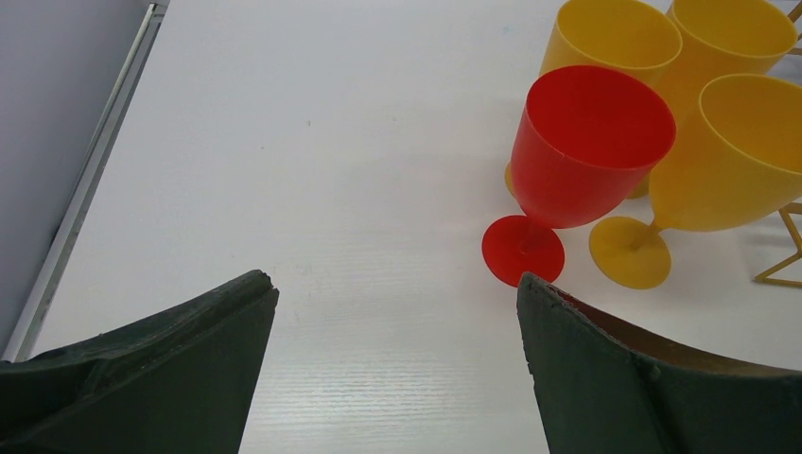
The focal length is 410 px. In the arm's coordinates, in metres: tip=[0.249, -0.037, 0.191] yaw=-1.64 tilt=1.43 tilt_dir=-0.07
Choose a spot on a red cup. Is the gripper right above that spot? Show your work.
Red cup: pixel (597, 130)
Where the gripper would land: (390, 380)
Offset right in the image ~ 0.131 m
Offset up in the image ~ 0.135 m
Image right, in the arm's axes = (cos(yaw), sin(yaw)) = (cos(-1.64), sin(-1.64)) = (-0.069, -0.998)
Image up, in the arm's axes = (-sin(yaw), cos(yaw)) = (0.998, -0.069)
Move = offset right * image right + offset up * image up = 0.131 * (-0.069, -0.998) + 0.135 * (0.998, -0.069) = (0.126, -0.140) m
Goal = tip + move = (0.249, -0.037) + (0.126, -0.140) = (0.375, -0.177) m
Distance to move = sqrt(0.126**2 + (-0.140)**2) = 0.188 m
Lined up (within 0.02 m)? 0.188 >= 0.02, so no
